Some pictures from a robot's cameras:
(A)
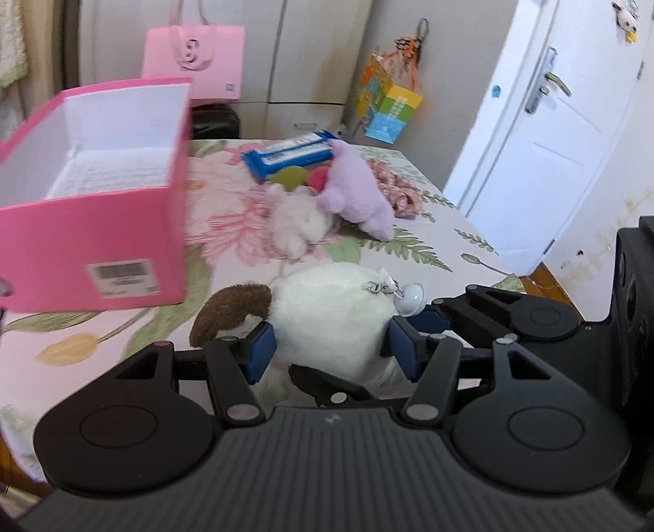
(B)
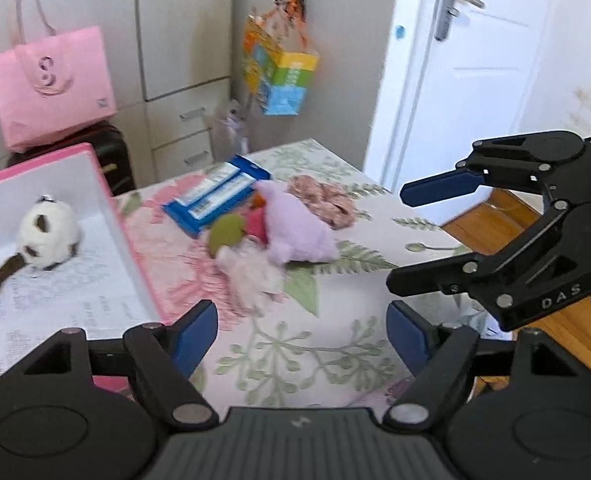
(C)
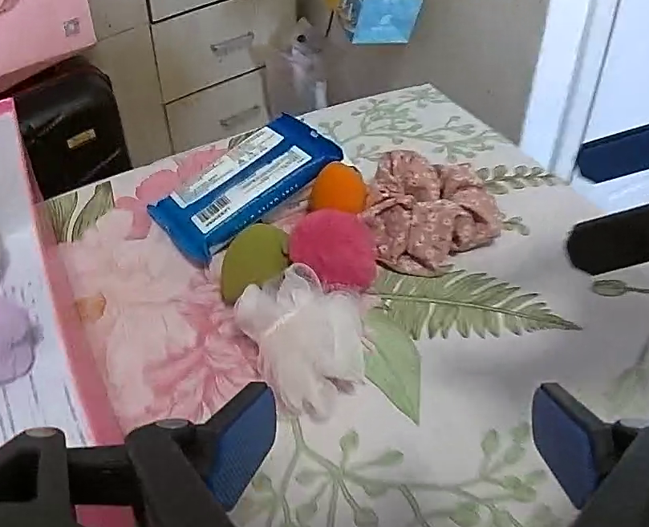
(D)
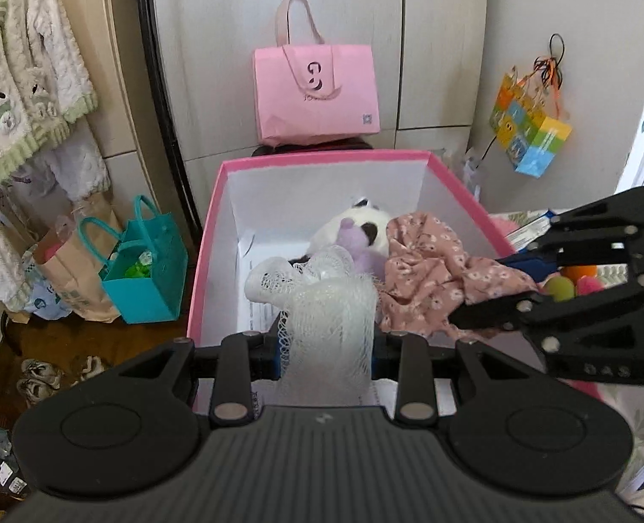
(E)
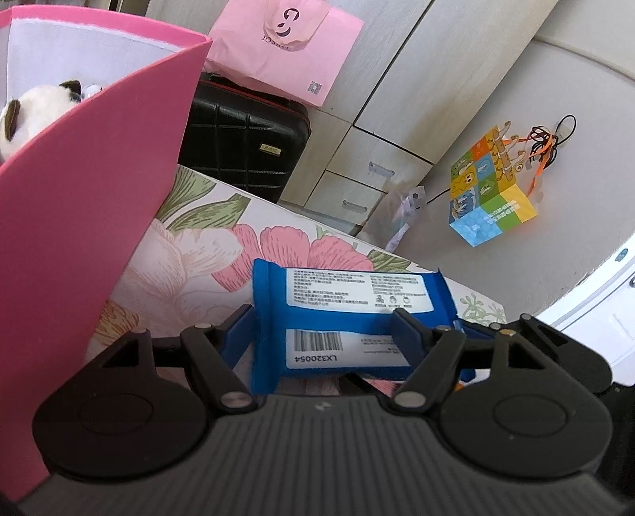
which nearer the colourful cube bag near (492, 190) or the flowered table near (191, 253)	the flowered table
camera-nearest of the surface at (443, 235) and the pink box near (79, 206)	the pink box near (79, 206)
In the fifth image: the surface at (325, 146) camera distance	91.1 centimeters
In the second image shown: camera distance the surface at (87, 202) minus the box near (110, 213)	9.2 centimeters
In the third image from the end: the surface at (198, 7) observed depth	110.4 centimeters
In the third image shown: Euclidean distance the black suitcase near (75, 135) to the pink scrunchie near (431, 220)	67.7 centimeters
